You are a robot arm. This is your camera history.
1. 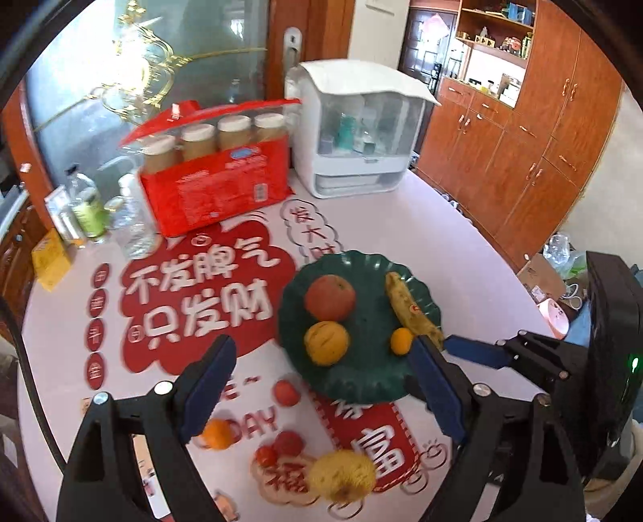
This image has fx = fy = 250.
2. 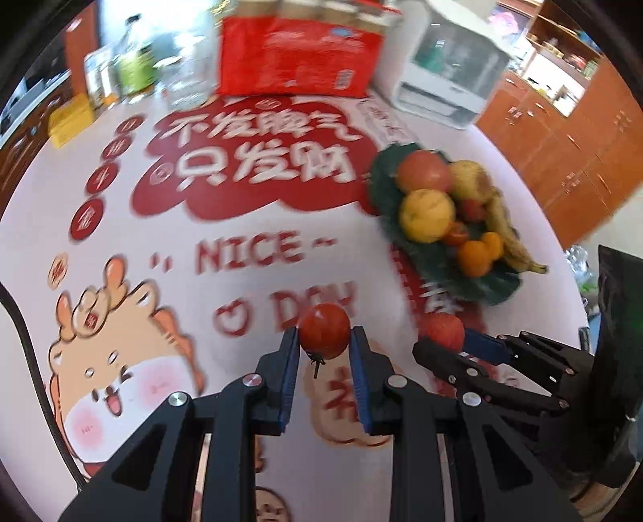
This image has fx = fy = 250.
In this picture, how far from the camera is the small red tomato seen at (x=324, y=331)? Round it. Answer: about 11 cm
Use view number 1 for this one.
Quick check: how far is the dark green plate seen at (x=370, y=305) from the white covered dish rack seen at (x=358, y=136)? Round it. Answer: about 32 cm
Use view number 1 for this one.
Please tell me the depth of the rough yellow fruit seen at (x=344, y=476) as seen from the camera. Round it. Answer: about 18 cm
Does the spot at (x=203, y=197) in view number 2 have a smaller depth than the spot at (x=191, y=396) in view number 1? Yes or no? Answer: no
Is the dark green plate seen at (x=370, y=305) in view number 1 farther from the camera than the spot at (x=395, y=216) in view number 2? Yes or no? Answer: yes
